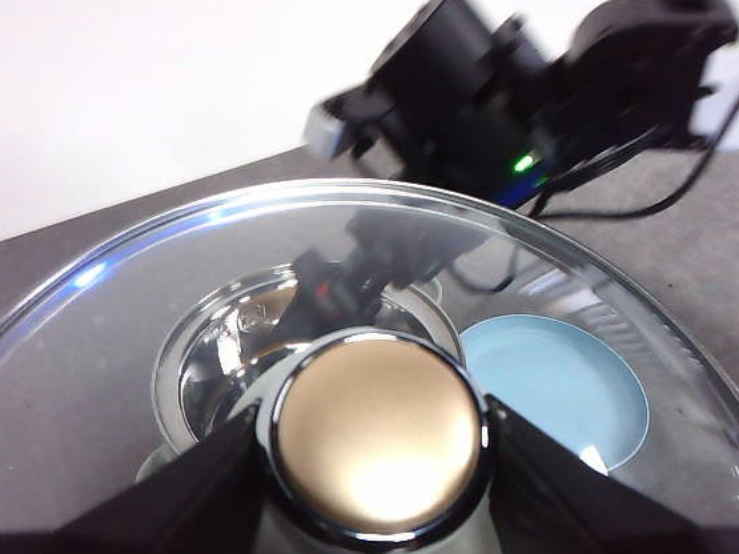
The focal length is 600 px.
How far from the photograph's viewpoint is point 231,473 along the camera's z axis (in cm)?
9.8

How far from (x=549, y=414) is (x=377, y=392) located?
0.52 metres

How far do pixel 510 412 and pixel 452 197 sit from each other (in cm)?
11.9

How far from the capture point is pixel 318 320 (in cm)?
23.8

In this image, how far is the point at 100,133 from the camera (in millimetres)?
785

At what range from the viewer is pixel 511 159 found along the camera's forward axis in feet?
1.03

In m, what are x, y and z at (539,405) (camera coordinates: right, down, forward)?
(0.168, 0.127, 0.591)

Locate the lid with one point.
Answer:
(207,308)

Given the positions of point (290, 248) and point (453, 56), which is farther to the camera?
point (453, 56)

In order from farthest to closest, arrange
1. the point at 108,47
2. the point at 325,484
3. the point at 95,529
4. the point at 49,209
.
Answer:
1. the point at 49,209
2. the point at 108,47
3. the point at 325,484
4. the point at 95,529

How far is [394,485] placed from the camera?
10.0cm

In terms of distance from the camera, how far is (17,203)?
0.77m

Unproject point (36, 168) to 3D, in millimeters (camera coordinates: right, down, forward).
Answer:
(-413, -134, 762)

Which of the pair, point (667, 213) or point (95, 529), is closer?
point (95, 529)

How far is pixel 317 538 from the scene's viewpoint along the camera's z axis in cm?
9.6

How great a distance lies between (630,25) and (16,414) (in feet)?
0.91

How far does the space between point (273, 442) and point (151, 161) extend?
82.1 centimetres

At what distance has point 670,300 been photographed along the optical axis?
0.71 metres
